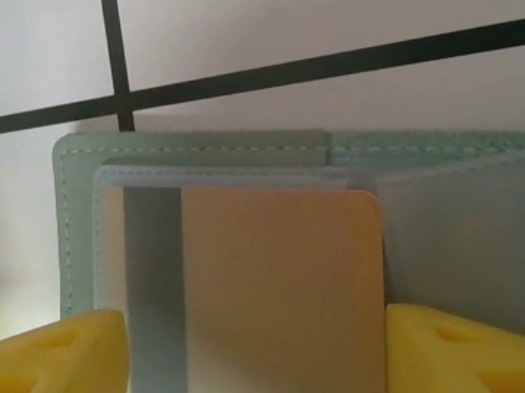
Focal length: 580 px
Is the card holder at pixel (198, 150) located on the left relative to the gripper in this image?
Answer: yes
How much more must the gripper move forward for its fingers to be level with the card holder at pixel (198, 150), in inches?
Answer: Looks like 1.2in.
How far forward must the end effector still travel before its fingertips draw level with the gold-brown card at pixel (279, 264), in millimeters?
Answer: Around 10mm to go.
